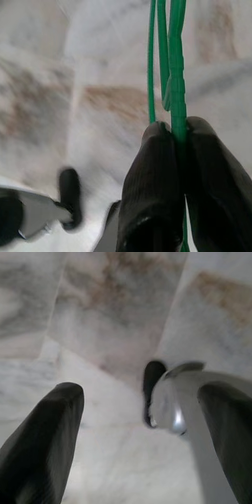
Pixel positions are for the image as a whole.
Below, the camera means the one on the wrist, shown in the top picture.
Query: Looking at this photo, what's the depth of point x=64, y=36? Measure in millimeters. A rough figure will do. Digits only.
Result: 755
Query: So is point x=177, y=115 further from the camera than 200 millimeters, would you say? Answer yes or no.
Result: No
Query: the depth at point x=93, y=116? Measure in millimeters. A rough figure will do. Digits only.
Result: 690
